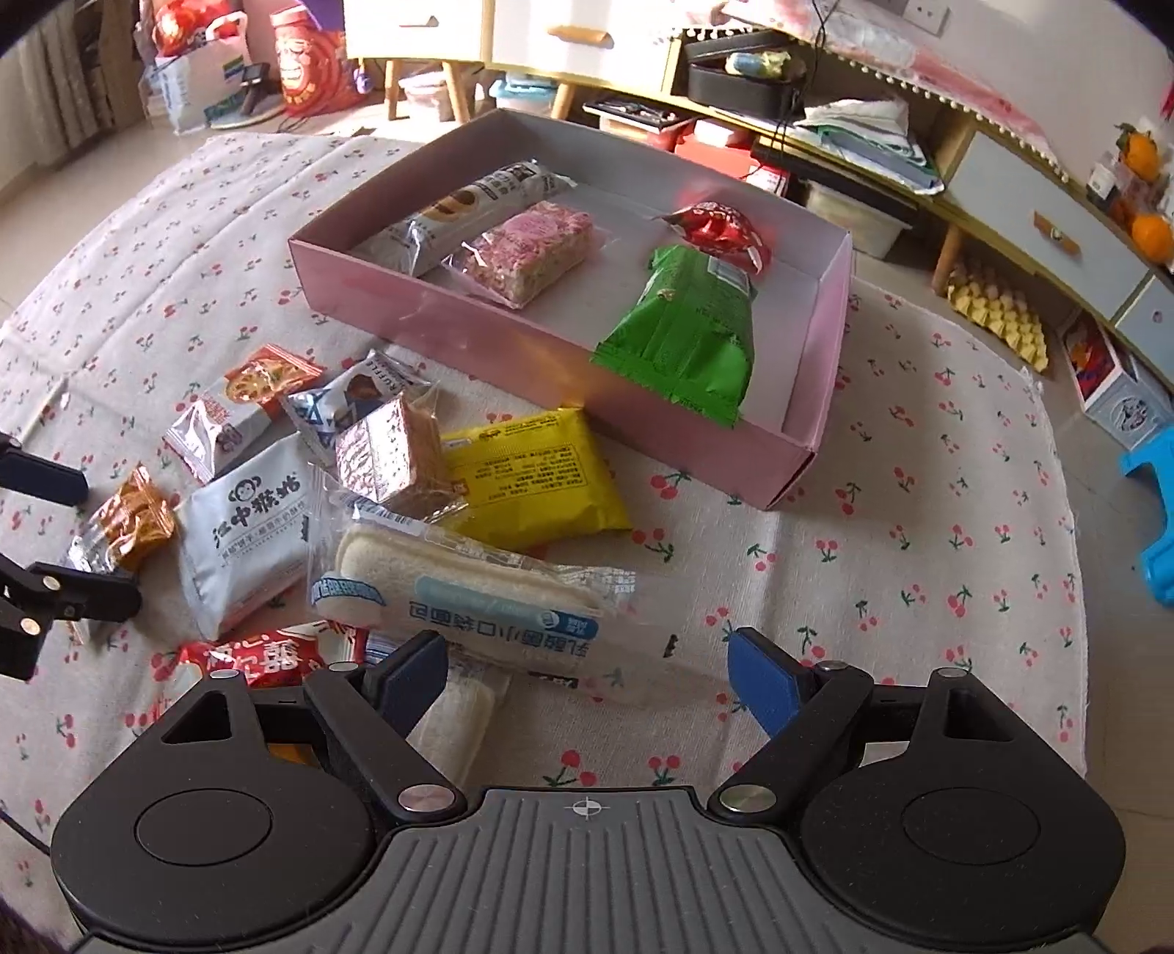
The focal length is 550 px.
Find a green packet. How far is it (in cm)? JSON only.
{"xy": [682, 343], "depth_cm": 18.6}
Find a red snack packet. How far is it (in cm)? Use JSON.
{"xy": [715, 230], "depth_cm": 27.6}
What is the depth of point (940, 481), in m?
0.24
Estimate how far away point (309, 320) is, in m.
0.24
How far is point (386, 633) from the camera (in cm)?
15.9
